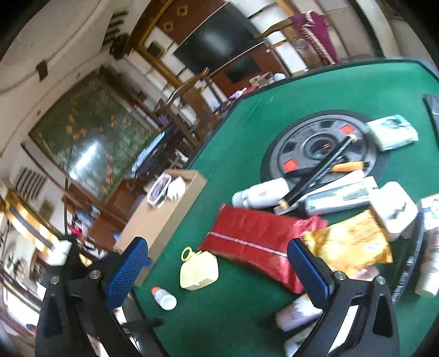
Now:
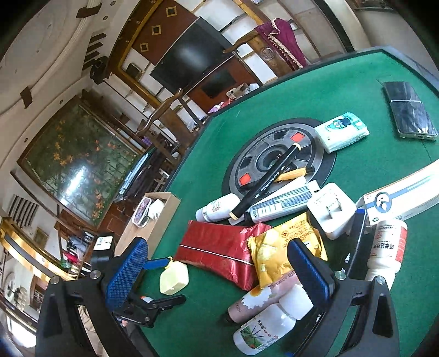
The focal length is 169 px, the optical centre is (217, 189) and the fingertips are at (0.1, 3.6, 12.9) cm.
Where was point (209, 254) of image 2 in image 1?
[252, 248]
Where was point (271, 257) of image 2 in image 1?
[339, 256]
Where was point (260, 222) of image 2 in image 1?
[316, 215]
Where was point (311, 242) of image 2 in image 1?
[380, 242]
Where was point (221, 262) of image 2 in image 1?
[270, 259]
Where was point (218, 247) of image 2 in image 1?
[265, 239]
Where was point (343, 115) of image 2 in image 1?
[394, 116]
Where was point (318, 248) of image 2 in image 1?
[386, 249]
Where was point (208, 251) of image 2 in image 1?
[251, 243]
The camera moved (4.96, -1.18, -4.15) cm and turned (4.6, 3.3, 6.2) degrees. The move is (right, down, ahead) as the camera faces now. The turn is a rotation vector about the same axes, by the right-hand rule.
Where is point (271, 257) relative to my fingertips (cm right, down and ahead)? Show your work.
In image 1: (339, 256)
Lens distortion: too large to triangulate
Estimated depth ≈ 15.0 cm
Right of the camera ≈ 5.3 cm
Down from the camera ≈ 6.6 cm
From the fingertips = (right, down, depth) - fingertips = (5.3, 6.6, 15.0) - (0.1, 3.6, 12.9) = (5.2, 3.0, 2.1) cm
Between the fingers? no
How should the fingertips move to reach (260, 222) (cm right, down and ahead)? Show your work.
In image 1: (316, 215)
Lens distortion: too large to triangulate
Estimated depth ≈ 21.1 cm
Right of the camera ≈ 5.6 cm
Down from the camera ≈ 4.2 cm
From the fingertips = (right, down, depth) - fingertips = (5.6, 4.2, 21.1) - (0.1, 3.6, 12.9) = (5.5, 0.6, 8.2) cm
Between the fingers? no
